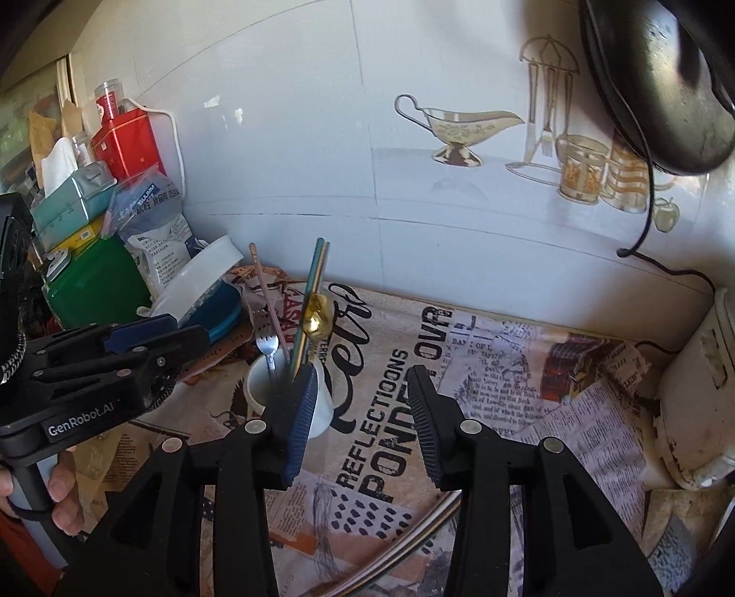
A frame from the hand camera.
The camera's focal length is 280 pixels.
i need the depth for the spot at pixel (369, 354)
Reply in plain English. Answer: Around 16.4 inches.
i need the depth for the metal handle-like strip at (413, 532)
Reply in plain English. Answer: Around 9.0 inches.
i need the depth for the spot at pixel (292, 196)
Reply in plain English. Answer: Around 15.0 inches.
i need the depth for the spot at pixel (268, 217)
Reply in plain English. Answer: Around 16.8 inches.
